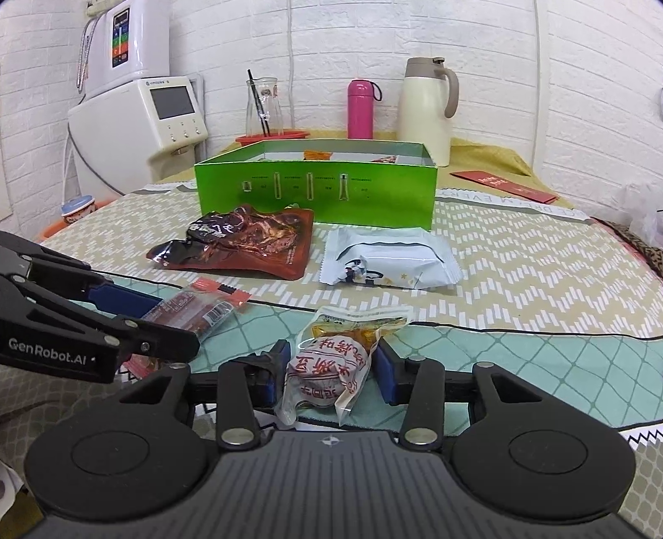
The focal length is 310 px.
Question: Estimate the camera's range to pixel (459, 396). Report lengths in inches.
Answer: The depth is 3.3 inches.

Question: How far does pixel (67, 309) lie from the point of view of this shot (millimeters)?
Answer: It's about 90 millimeters away.

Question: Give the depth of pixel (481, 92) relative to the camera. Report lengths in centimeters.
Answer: That's 64.0 centimeters.

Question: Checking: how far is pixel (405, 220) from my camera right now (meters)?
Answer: 0.318 meters or so.

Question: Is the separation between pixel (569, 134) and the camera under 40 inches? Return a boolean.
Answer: true

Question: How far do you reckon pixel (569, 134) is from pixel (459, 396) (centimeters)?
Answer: That's roughly 89.8 centimeters.

